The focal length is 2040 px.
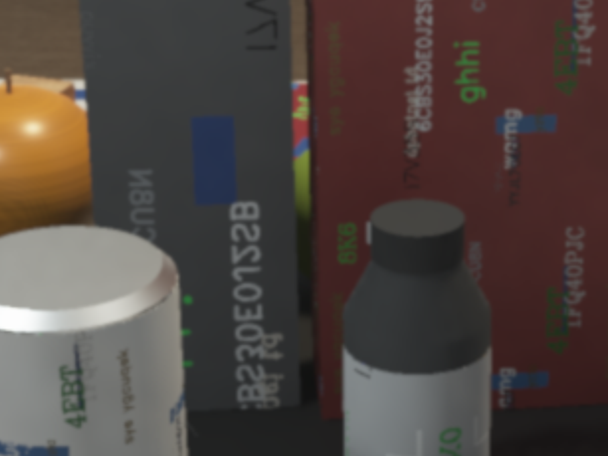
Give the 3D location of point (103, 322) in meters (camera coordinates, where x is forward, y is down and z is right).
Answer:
(0.560, 0.026, -0.054)

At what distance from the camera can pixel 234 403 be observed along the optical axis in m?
0.759

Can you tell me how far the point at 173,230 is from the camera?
28.76 inches

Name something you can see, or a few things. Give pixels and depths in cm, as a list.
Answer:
- can (72,451): 57.2 cm
- box (197,90): 71.0 cm
- bottle (416,383): 64.5 cm

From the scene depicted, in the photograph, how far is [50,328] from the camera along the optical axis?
0.557 meters

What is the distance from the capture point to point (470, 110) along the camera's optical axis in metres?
0.706

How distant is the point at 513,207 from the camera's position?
0.722 m

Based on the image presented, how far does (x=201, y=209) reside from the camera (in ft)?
2.387

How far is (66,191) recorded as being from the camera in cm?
84.7

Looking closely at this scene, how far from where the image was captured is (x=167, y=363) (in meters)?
0.582
